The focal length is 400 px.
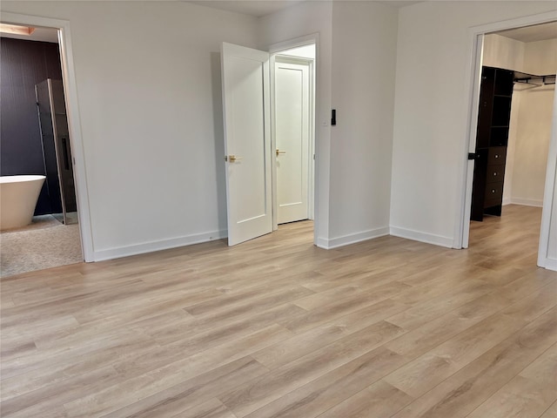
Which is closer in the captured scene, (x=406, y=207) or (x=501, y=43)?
(x=406, y=207)

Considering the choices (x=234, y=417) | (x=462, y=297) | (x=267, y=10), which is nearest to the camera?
(x=234, y=417)

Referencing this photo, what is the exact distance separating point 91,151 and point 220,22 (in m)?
1.92

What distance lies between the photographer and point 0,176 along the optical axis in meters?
5.68

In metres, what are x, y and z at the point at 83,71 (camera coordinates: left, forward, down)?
(1.72, 3.55, -1.21)

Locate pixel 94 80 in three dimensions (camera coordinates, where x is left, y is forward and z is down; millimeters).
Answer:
(1653, 3613, -1153)

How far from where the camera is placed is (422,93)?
4.26m

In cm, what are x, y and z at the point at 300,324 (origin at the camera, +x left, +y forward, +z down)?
(-14, 256, 73)

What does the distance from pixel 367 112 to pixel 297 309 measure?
7.98 feet

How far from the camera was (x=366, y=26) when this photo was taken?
4.07 m

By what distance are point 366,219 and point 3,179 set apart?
4927 mm

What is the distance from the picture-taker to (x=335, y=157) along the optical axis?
4.08m

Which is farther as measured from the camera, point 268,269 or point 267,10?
point 267,10

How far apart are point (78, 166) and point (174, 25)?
166 cm

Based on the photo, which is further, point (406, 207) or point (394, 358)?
point (406, 207)

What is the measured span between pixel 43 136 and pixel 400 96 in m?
4.97

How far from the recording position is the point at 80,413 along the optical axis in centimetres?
177

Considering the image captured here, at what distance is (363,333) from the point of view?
95.6 inches

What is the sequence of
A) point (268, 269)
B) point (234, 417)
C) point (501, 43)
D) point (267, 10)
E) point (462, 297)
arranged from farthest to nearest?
point (501, 43) > point (267, 10) > point (268, 269) > point (462, 297) > point (234, 417)

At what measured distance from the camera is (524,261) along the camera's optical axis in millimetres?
3730

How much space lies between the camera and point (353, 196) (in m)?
4.33

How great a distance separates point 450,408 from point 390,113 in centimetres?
339

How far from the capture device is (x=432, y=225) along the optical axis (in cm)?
434
